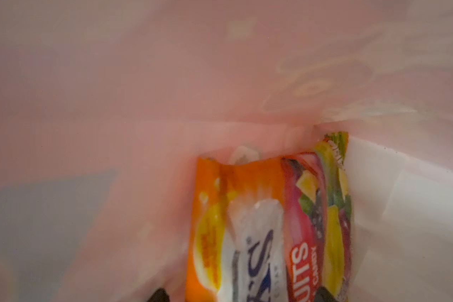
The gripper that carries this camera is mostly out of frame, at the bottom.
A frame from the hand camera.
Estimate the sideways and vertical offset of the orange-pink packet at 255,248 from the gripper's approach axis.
You'd move 0.7 centimetres to the right and 2.1 centimetres up.
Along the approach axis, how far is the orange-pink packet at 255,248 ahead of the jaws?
Looks like 0.5 centimetres.
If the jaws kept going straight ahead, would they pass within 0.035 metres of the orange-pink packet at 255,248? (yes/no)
yes
